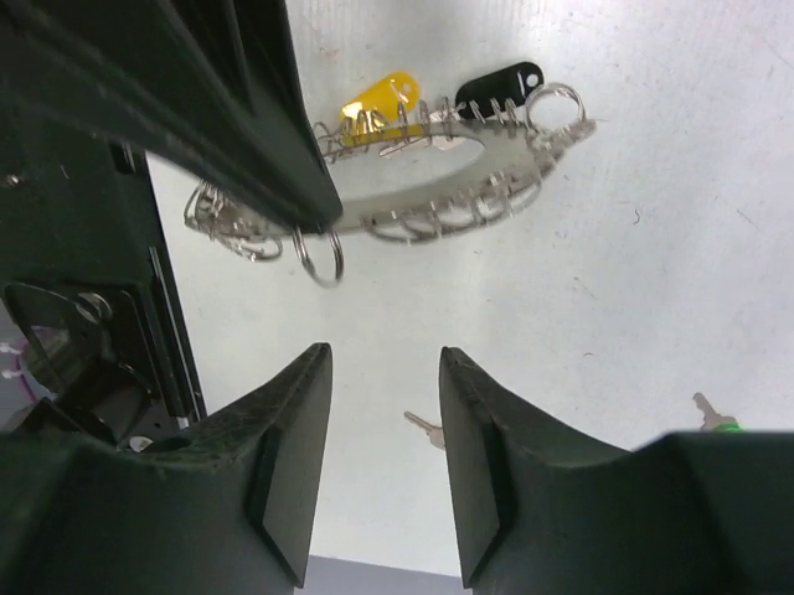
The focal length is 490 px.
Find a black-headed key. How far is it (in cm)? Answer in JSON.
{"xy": [504, 87], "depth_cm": 25.9}
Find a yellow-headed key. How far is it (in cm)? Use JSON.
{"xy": [379, 103], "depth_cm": 27.8}
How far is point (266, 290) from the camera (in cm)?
36.3
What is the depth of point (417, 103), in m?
0.28
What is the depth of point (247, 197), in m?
0.11
